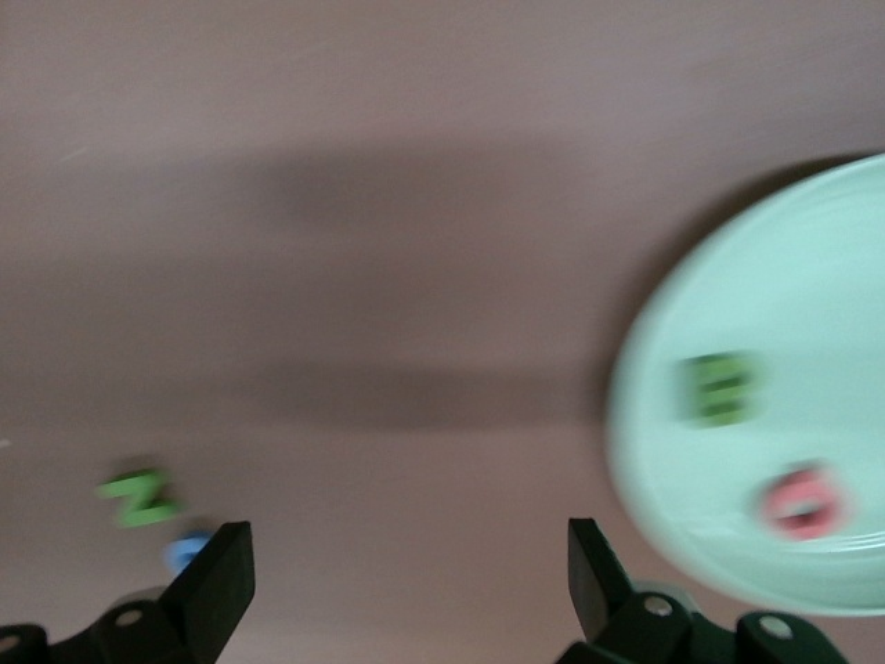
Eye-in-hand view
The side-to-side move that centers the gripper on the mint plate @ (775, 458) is 160 millimeters right.
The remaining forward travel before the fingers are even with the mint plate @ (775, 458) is 74 millimeters.
